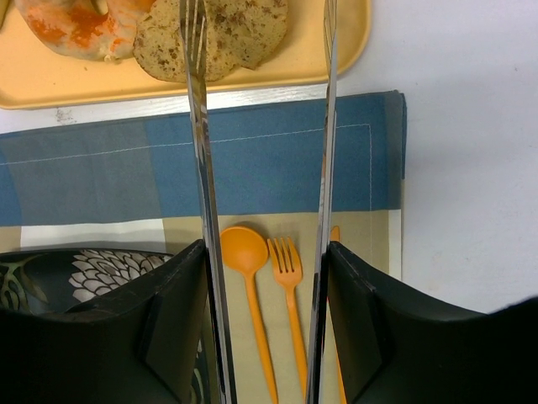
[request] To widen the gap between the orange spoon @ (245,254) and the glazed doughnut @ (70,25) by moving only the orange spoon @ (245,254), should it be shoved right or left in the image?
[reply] Right
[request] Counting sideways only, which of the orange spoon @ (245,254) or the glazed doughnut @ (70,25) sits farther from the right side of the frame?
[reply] The glazed doughnut
